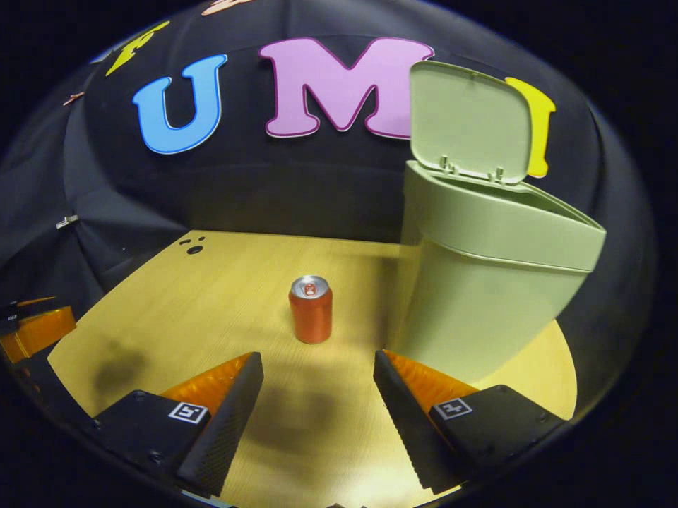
camera range to the spot at pixel (187, 331) - 335mm
camera range to the spot at pixel (134, 195) - 497mm
camera range to the spot at pixel (293, 286) - 312mm
camera range to the spot at pixel (491, 315) - 166mm
camera range to the spot at pixel (424, 404) - 75mm
camera range to the spot at pixel (138, 333) - 299mm
depth at the spot at pixel (303, 306) - 300mm
spatial distance the spot at pixel (293, 286) to the spot at pixel (303, 306) - 35mm
